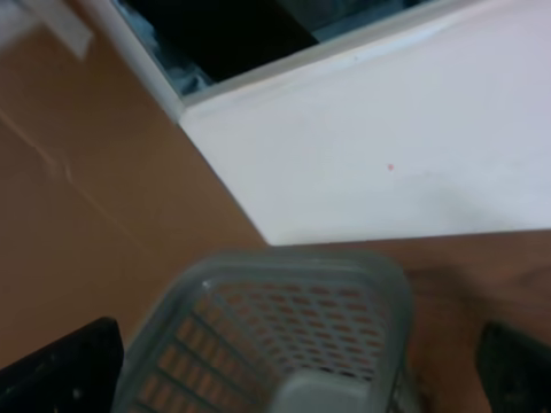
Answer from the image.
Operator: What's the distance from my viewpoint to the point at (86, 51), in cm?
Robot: 57.4 centimetres
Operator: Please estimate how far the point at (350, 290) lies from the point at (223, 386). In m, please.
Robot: 0.241 metres
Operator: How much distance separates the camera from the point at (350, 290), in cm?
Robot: 35.7 centimetres
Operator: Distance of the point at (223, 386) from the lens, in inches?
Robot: 19.0 inches
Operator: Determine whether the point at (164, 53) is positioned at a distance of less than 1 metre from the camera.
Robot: yes
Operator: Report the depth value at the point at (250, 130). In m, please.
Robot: 0.649 metres
